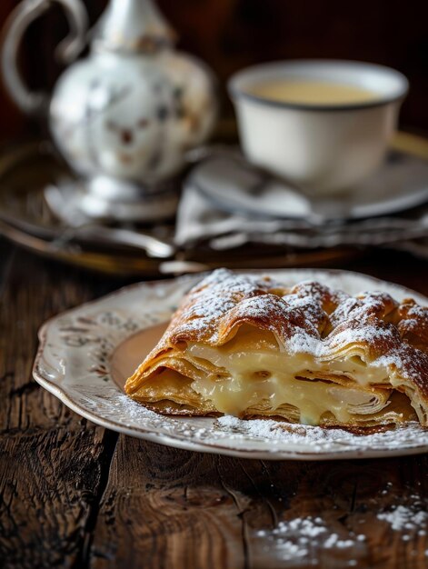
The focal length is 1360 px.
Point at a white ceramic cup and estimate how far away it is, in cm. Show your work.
Position in the image: (319, 127)
Edges: (239, 125), (395, 122)
Size in the image = √((395 - 239)² + (125 - 122)²) = 156 px
Actual size ≈ 8.3 cm
Depth = focal length × actual size / size in the image = 1360 × 8.3 / 156 = 72.4 cm
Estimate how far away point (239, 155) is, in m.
0.777
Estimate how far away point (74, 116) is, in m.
0.721
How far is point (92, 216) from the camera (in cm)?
73.3
